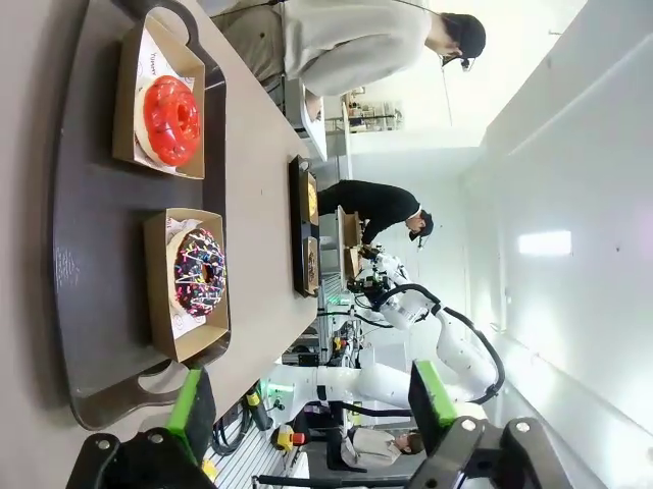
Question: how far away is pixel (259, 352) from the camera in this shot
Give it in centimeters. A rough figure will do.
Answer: 67cm.

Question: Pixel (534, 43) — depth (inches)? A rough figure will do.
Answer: 144in.

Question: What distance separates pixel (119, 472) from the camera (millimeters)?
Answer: 76mm.

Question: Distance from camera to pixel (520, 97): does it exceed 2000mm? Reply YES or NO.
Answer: YES.

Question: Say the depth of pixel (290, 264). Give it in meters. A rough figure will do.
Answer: 0.97m.

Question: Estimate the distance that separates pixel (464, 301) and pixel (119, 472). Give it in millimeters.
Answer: 5131mm.

